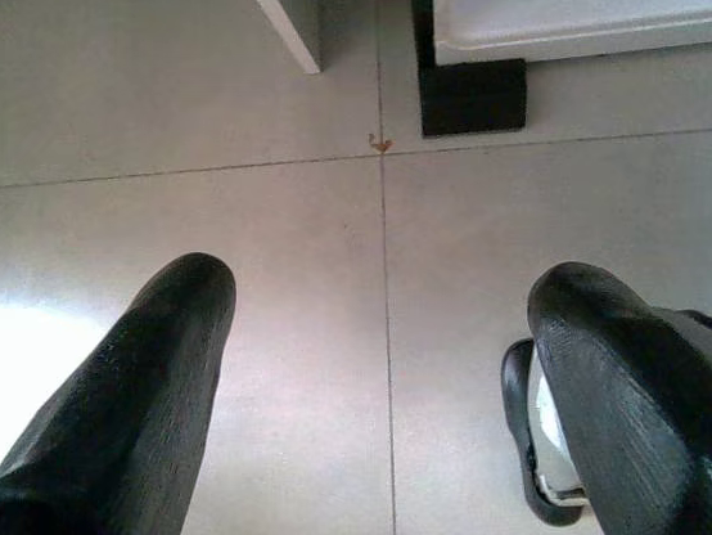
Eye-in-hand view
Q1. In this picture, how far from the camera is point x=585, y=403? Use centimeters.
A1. 8.1 centimeters

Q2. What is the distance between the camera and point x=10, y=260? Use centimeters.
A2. 67.6 centimeters

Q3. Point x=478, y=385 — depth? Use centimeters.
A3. 58.3 centimeters

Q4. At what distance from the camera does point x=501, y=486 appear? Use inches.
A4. 22.8 inches

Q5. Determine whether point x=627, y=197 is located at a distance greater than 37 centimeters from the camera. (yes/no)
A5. yes

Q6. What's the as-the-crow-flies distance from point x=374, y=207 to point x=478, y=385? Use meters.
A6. 0.232 meters

